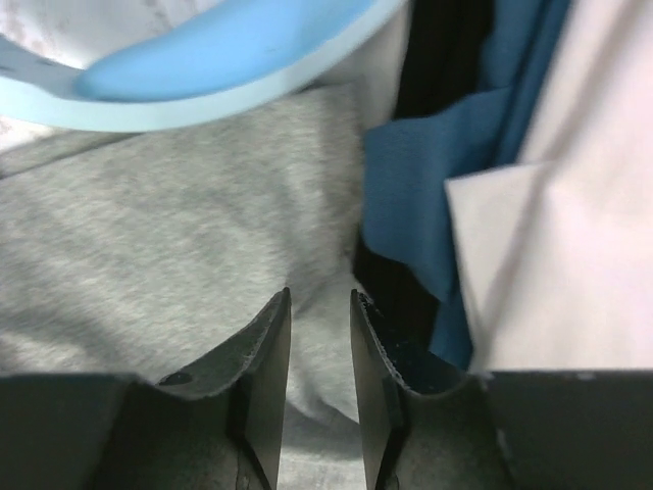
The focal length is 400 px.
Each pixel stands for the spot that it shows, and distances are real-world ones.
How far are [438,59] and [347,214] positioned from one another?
0.206 ft

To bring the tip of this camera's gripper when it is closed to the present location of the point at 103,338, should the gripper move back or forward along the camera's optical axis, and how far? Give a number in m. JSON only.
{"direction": "forward", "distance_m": 0.021}

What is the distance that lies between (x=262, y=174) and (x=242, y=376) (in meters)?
0.090

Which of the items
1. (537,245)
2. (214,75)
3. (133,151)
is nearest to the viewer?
(214,75)

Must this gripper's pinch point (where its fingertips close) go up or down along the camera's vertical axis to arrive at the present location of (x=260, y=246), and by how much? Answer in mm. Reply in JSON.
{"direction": "up", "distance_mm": 21}

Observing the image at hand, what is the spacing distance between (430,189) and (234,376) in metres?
0.084

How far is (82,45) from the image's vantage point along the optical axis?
0.132 meters

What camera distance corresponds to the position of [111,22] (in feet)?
0.426

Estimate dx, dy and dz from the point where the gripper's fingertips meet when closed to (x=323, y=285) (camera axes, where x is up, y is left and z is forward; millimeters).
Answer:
(5, -2, 15)

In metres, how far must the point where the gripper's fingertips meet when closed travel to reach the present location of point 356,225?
0.033

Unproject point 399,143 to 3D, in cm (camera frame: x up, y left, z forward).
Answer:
(3.3, -2.4, 13.0)

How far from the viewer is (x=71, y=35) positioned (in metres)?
0.131

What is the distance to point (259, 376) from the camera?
7.9 centimetres

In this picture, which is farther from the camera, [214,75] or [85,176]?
[85,176]

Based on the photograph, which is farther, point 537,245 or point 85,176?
point 85,176

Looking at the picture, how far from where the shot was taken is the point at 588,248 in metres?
0.117

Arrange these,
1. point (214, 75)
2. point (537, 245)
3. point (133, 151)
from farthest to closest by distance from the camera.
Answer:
point (133, 151) → point (537, 245) → point (214, 75)

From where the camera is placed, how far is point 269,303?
13.2cm

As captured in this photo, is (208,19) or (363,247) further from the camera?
(363,247)

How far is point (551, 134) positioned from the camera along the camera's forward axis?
0.114 m

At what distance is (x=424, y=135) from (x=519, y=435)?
105mm

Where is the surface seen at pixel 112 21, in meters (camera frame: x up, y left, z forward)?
(0.074, 0.070, 0.130)

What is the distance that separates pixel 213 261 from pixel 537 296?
117mm

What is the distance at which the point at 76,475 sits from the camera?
0.029 meters

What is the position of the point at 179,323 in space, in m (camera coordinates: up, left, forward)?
(-0.033, 0.062, 0.169)

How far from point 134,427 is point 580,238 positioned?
125mm

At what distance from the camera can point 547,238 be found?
0.119m
